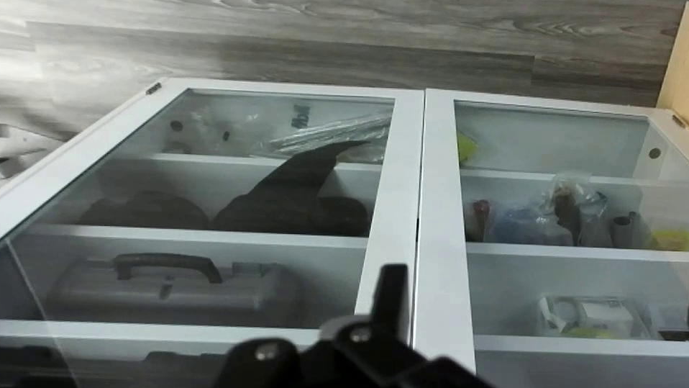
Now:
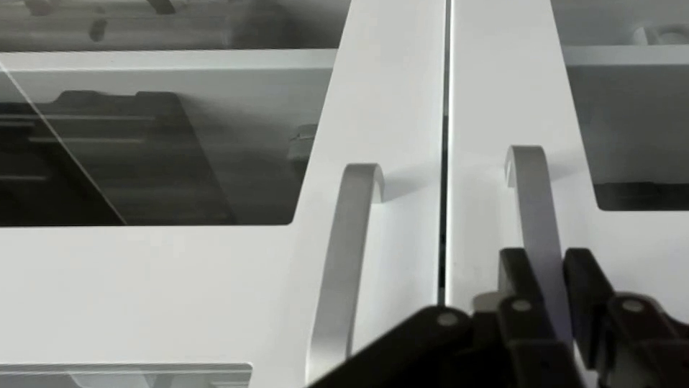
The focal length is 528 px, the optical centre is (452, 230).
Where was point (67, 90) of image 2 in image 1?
[154, 351]
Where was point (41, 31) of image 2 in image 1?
[123, 291]
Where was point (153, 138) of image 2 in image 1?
out of view
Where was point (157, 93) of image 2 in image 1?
[215, 355]
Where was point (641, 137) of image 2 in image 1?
out of view
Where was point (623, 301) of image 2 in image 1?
on the gripper
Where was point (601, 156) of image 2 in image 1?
out of view
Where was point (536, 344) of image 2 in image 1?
on the gripper
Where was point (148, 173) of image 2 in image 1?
out of view
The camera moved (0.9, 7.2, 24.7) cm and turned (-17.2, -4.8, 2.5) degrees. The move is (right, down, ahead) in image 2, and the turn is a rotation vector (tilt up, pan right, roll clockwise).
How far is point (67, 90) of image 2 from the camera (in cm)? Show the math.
Match in image 1: (154, 351)
Lens distortion: small
With the camera's turn undone = (154, 351) rotated by (17.2, 4.8, -2.5) degrees = (218, 200)
Parallax in x = 218 - 67 = 151 px
Pixels from centre = 218 - 452 = -234 px
Depth = (focal length * move right - pixels from centre * move ahead) / parallax = (528 * 0.9 - (-234) * 24.7) / 151 = (475.2 - (-5779.8)) / 151 = 6255 / 151 = 41.4 cm
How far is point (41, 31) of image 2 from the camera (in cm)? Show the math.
Match in image 1: (123, 291)
Lens distortion: small
With the camera's turn undone = (123, 291) rotated by (17.2, 4.8, -2.5) degrees = (179, 145)
Parallax in x = 179 - 41 = 138 px
Pixels from centre = 179 - 452 = -273 px
Depth = (focal length * move right - pixels from centre * move ahead) / parallax = (528 * 0.9 - (-273) * 24.7) / 138 = (475.2 - (-6743.1)) / 138 = 7218.3 / 138 = 52.3 cm
